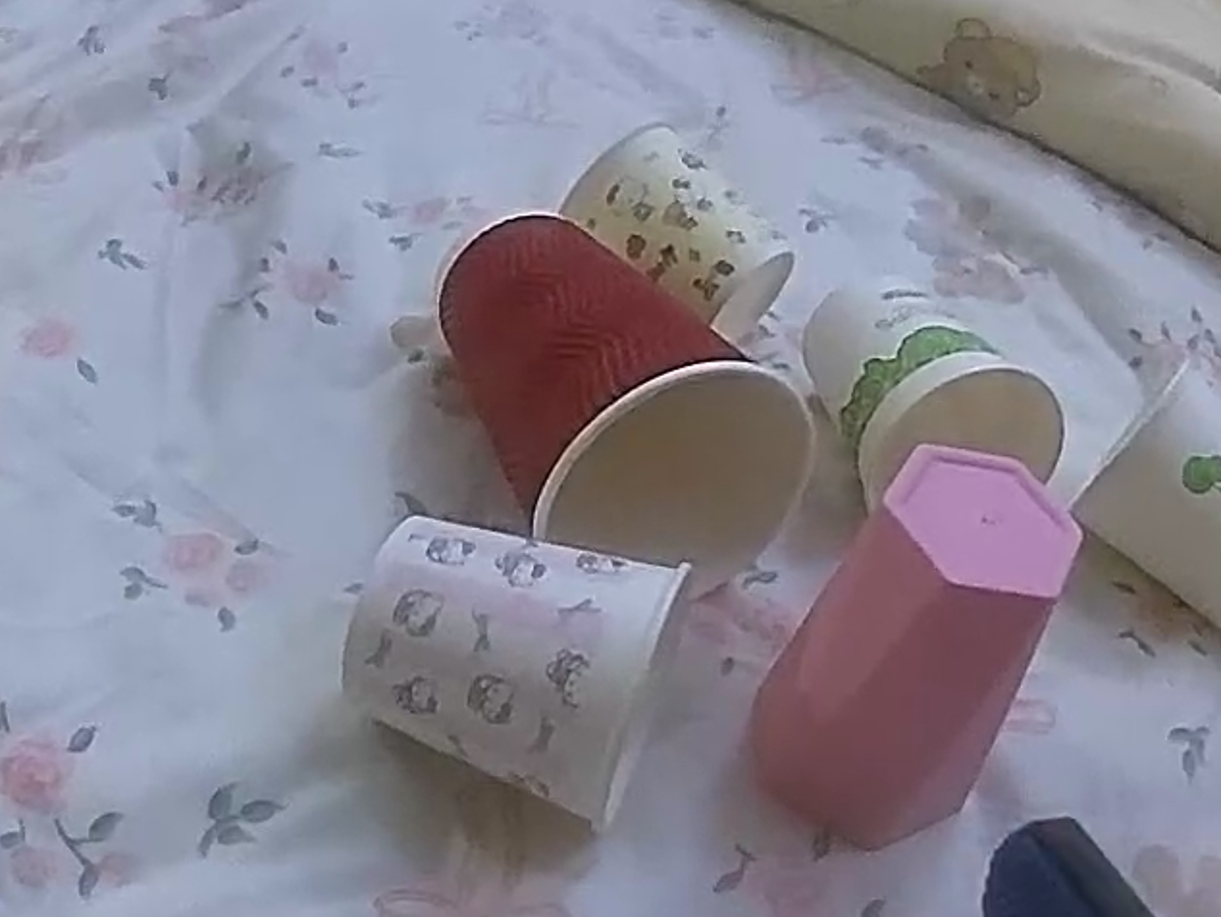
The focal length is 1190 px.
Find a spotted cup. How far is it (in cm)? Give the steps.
Pixel: (686, 222)
Edges: (597, 157), (778, 294)
Apparent size = √((778 − 597)² + (294 − 157)²) = 227 px
Actual size ≈ 8.3 cm
Depth = focal length × actual size / apparent size = 1190 × 8.3 / 227 = 43.5 cm
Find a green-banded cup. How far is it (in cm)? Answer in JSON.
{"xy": [927, 386], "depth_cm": 34.1}
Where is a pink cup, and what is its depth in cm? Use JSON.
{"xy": [908, 646], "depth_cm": 26.2}
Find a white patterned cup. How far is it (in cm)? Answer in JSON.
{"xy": [513, 675], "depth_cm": 26.8}
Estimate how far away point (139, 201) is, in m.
0.465
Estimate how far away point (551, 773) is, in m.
0.269
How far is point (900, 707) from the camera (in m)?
0.273
